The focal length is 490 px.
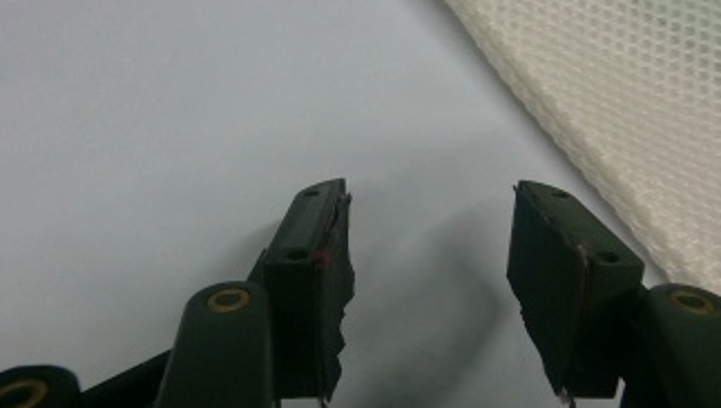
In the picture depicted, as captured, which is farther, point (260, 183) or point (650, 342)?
point (260, 183)

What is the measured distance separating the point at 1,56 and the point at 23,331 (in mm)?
86

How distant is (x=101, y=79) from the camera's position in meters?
0.144

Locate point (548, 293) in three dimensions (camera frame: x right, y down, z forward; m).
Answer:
(0.032, 0.015, 0.080)

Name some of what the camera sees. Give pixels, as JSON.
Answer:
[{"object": "mesh bag", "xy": [697, 83]}]

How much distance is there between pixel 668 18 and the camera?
0.460 feet

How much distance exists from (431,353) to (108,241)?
8.2 cm

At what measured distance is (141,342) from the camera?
0.110 m

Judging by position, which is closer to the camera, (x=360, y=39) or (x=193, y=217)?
(x=193, y=217)

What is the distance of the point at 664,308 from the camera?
0.064 meters

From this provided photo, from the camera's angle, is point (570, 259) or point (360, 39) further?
point (360, 39)

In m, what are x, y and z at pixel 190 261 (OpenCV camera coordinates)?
(-0.041, 0.014, 0.119)

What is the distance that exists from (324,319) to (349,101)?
0.081 metres

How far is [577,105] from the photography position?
5.13 inches

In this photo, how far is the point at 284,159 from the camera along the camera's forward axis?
5.18 inches

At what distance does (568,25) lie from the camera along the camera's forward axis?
140 millimetres

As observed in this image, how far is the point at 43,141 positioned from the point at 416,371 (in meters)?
0.115

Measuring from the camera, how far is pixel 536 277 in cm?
8.5
